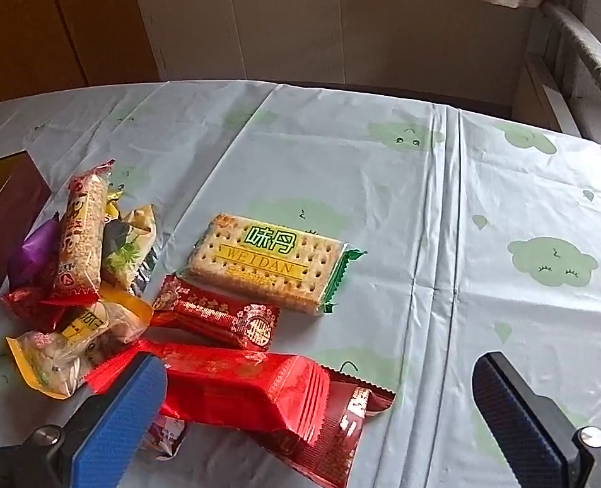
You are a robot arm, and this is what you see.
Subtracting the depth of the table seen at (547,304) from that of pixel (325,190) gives 8 cm.
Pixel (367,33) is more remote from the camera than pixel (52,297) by 91 cm.
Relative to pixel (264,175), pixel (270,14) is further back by 86 cm.
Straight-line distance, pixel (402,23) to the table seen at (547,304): 113 cm.
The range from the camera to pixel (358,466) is 17 cm.
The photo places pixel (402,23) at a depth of 105 cm.
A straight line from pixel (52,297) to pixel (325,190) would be 21 cm long.
